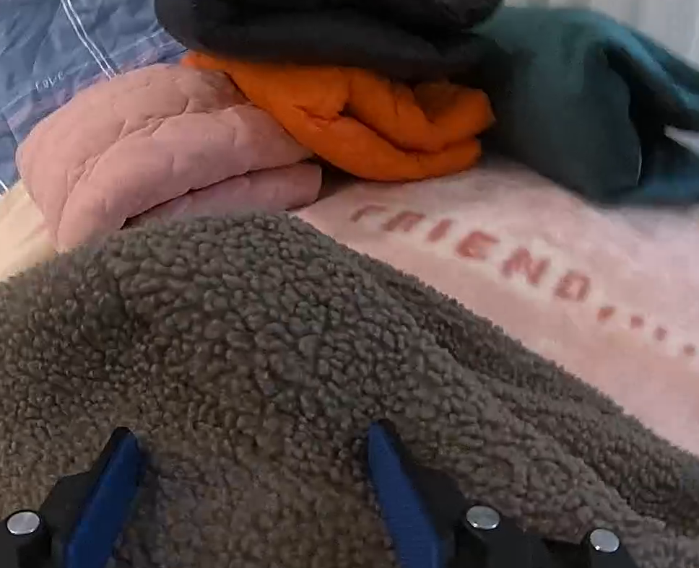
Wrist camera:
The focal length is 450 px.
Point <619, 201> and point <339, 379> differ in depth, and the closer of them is point <339, 379>.
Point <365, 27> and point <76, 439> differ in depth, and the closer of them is point <76, 439>.
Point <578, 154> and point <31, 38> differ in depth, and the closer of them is point <578, 154>.
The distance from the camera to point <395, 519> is nine centimetres.
